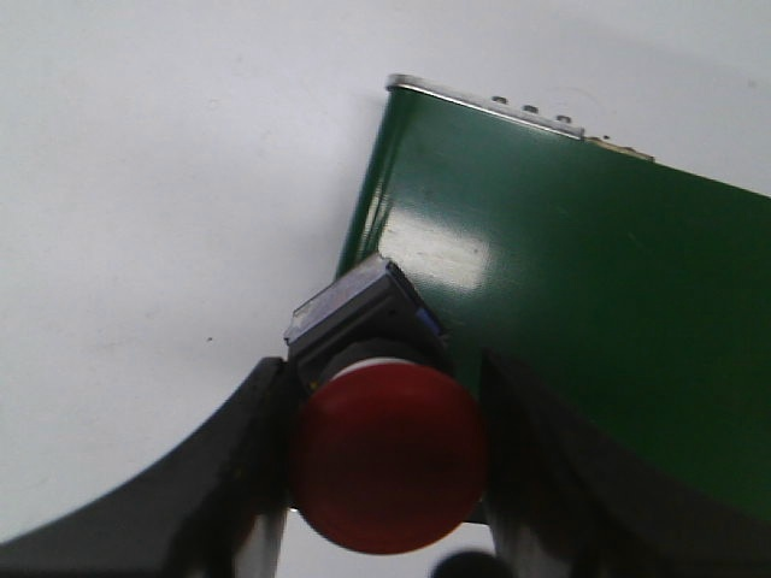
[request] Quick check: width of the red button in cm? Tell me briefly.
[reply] 3.6 centimeters wide.
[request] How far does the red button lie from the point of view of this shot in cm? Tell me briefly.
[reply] Close to 10.5 centimeters.
